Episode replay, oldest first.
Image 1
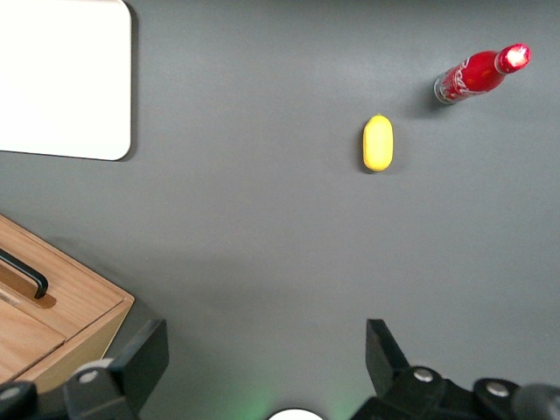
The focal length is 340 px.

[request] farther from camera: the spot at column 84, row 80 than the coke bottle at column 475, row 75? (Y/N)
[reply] Y
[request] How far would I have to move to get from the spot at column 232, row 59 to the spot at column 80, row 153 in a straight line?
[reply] They're about 314 mm apart.
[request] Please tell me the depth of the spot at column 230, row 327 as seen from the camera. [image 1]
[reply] Looks like 631 mm.
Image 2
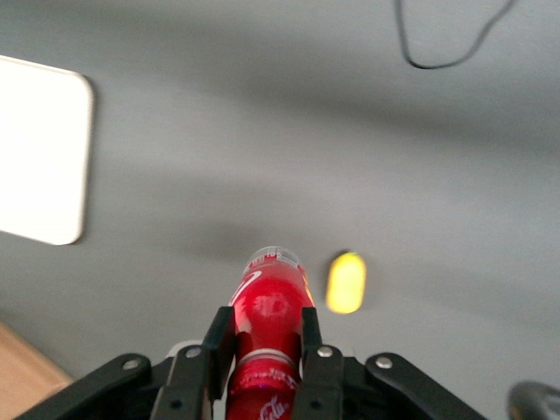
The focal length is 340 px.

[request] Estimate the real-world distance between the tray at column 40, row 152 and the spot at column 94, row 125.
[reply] Approximately 100 mm.
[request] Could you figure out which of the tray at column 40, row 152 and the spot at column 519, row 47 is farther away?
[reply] The tray at column 40, row 152 is more distant.
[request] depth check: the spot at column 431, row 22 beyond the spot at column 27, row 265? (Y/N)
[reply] N
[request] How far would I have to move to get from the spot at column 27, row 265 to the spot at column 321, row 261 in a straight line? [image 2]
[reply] About 486 mm apart.
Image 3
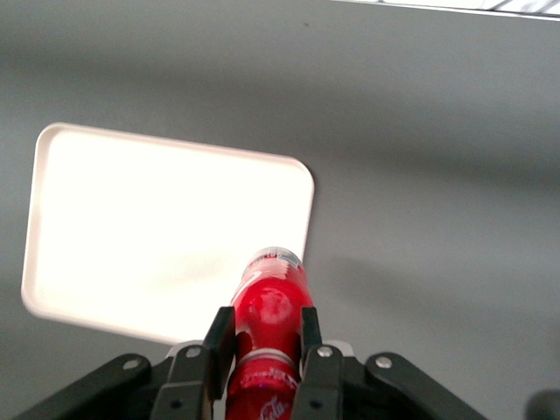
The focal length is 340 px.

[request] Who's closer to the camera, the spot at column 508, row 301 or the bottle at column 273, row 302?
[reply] The bottle at column 273, row 302 sits closer.
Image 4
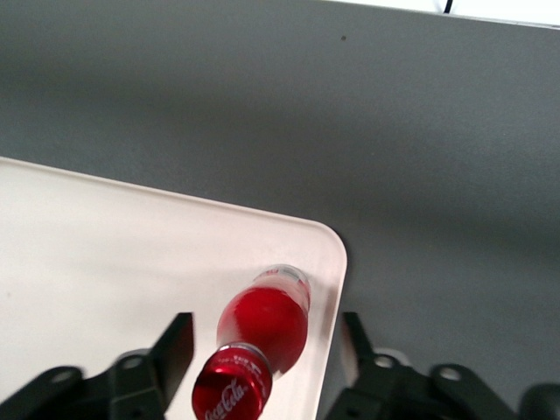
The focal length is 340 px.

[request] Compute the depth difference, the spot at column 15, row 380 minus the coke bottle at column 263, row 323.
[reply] About 139 mm further away.
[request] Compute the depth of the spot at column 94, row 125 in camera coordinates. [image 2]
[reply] The depth is 499 mm.
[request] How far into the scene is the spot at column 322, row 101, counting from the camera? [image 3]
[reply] 418 mm, roughly.
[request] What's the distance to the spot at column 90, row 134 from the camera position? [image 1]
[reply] Roughly 584 mm from the viewpoint.
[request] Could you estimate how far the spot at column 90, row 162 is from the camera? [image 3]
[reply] About 443 mm from the camera.
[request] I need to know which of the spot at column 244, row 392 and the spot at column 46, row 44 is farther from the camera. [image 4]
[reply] The spot at column 46, row 44 sits farther back.
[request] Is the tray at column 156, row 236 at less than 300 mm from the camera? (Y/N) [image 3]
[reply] N
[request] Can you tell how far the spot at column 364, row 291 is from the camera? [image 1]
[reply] Maybe 605 mm.
